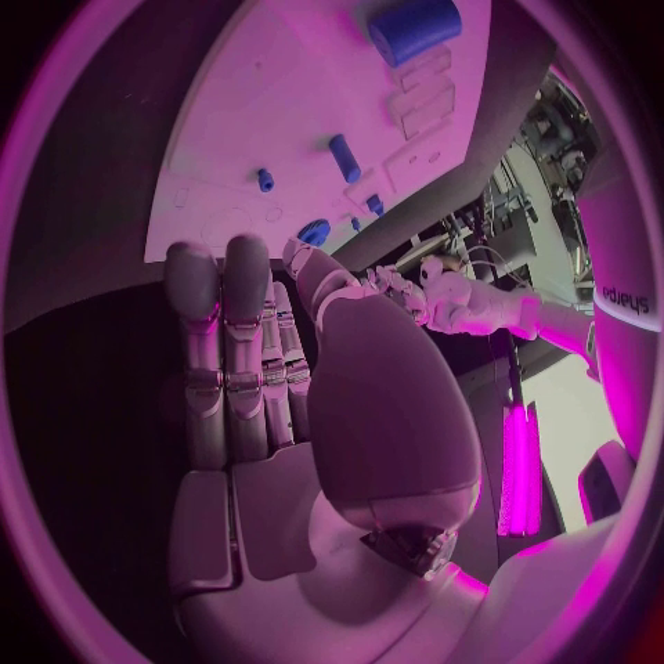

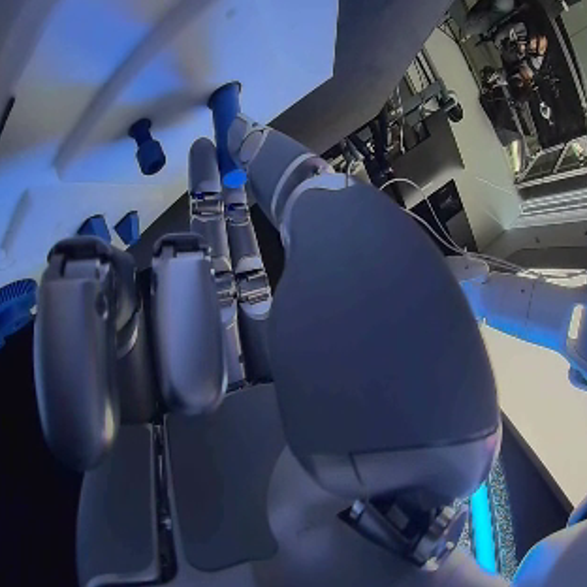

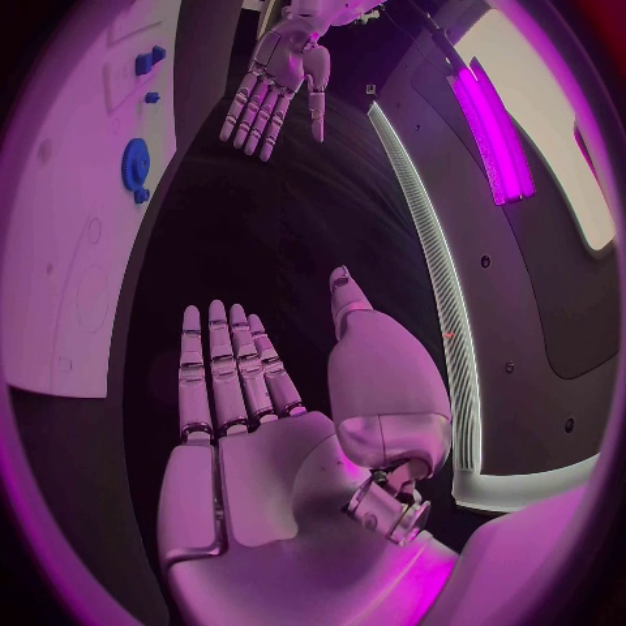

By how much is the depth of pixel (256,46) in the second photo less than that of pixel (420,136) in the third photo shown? 141.0 centimeters.
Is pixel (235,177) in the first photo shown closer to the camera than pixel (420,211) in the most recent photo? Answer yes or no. Yes.
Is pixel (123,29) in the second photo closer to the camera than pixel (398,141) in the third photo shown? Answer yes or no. Yes.
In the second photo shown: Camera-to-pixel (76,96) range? 6.1 centimeters.
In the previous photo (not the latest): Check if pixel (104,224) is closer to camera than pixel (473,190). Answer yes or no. Yes.
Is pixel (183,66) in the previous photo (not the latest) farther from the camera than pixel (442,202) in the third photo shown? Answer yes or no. No.
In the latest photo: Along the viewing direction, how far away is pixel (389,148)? 204.6 centimeters.
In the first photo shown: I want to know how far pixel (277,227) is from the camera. 24.9 centimeters.
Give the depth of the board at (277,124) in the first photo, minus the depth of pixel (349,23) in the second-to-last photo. -2.3 centimeters.
